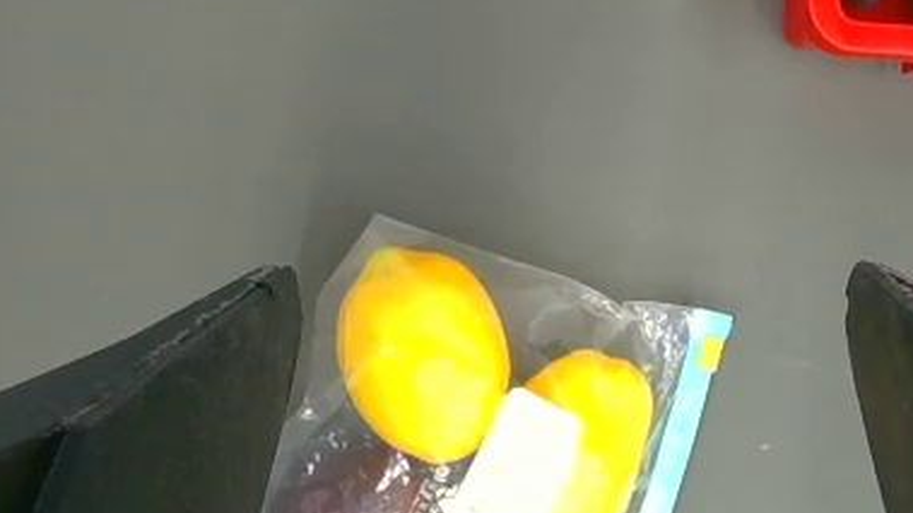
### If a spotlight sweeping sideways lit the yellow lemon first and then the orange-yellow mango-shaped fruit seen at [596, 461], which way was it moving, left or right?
right

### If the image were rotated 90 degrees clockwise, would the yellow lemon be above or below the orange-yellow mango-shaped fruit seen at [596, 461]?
above

